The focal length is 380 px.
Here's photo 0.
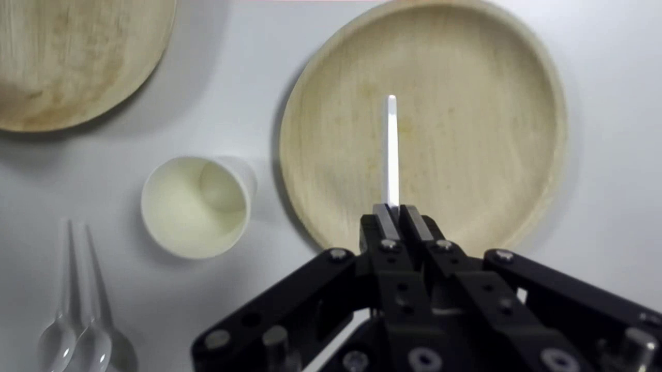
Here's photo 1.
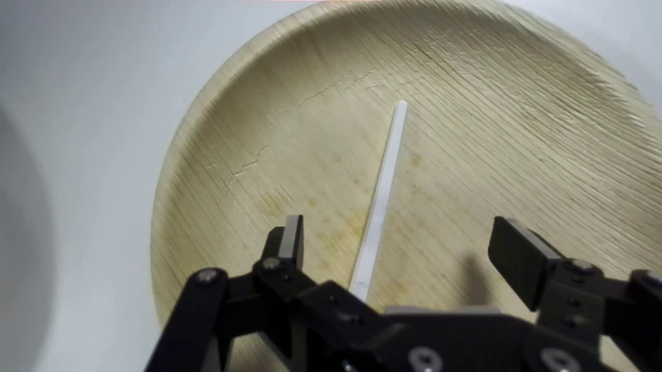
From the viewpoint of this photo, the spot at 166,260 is 6.9 in away.
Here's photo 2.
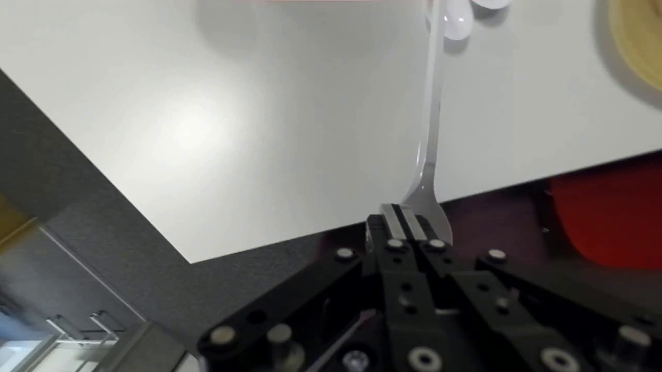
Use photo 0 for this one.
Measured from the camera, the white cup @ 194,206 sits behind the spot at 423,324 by 10.3 in.
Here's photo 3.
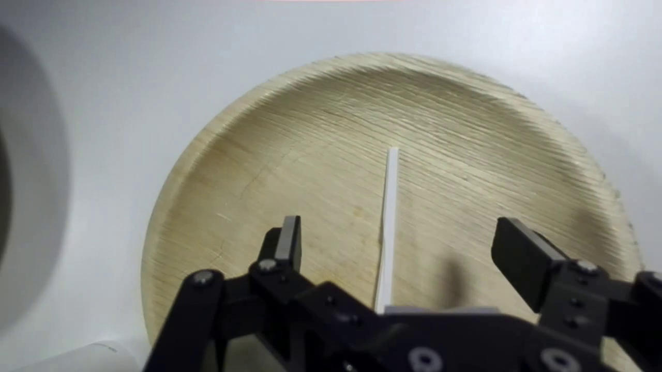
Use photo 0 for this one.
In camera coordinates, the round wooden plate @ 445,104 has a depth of 13.1 in.
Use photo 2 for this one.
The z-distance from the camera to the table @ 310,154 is 21.3 in.
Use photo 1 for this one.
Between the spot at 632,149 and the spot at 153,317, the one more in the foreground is the spot at 632,149.
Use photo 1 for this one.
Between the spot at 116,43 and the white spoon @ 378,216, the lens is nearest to the white spoon @ 378,216.
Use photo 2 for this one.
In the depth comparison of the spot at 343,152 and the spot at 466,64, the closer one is the spot at 466,64.
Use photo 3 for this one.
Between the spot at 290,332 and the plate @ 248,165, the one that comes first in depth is the spot at 290,332.
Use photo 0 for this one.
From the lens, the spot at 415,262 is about 5.4 in away.
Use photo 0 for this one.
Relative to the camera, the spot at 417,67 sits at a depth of 12.8 in.
